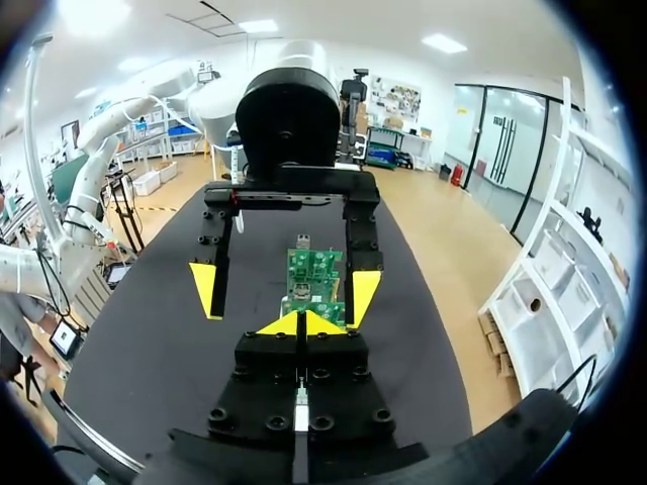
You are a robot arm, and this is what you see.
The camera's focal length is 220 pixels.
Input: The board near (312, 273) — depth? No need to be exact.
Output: ~27 cm
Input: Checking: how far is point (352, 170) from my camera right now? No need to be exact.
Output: ~15 cm
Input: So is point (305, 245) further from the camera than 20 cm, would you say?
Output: Yes
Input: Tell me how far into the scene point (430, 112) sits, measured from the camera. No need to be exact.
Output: ~336 cm
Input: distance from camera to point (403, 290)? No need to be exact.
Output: ~39 cm
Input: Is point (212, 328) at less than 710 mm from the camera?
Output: Yes
